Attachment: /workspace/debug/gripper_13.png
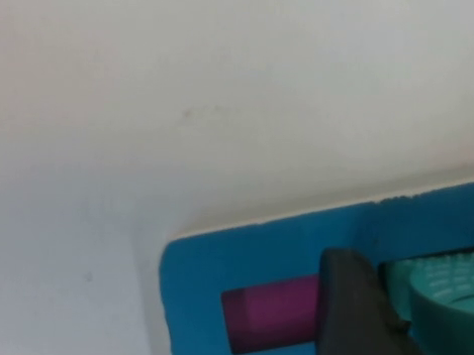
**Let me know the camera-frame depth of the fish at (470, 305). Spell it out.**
Ten centimetres

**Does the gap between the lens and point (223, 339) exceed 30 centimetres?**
Nope

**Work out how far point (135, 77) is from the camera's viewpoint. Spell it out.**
Fourteen centimetres

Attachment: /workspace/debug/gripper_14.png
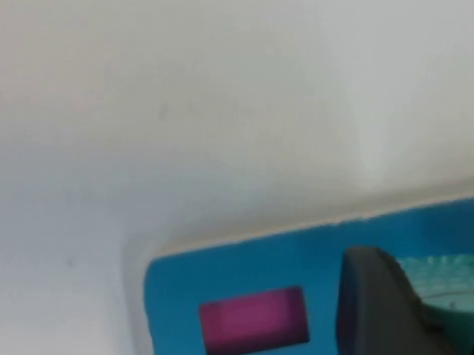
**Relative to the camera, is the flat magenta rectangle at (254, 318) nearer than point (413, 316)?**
Nope

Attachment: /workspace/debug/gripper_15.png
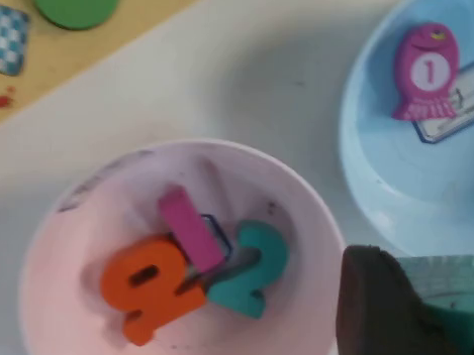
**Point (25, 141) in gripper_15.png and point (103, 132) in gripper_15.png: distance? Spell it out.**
Three centimetres

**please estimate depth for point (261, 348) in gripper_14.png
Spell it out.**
Thirteen centimetres

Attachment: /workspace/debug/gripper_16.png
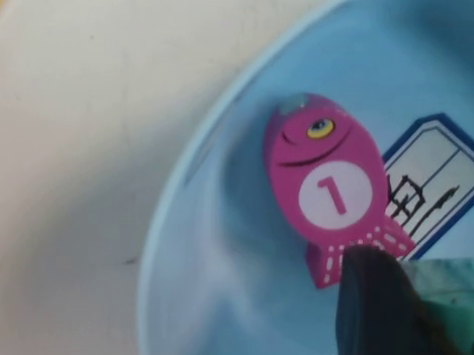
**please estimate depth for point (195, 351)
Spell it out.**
Thirteen centimetres

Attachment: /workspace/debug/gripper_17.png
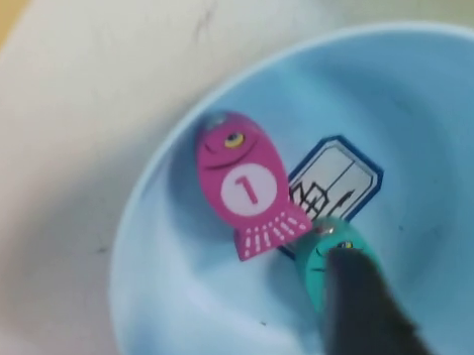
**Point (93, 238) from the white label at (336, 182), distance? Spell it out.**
Seven centimetres

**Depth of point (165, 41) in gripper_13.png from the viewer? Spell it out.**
Fourteen centimetres

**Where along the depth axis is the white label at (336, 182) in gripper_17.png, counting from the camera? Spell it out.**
Eighteen centimetres

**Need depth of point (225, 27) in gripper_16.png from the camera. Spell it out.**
Thirteen centimetres

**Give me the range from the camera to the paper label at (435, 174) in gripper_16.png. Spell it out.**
Fourteen centimetres

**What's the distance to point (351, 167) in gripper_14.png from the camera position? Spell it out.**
Fifteen centimetres

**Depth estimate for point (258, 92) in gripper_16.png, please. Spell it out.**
Thirteen centimetres

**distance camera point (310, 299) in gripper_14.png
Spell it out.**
Thirteen centimetres

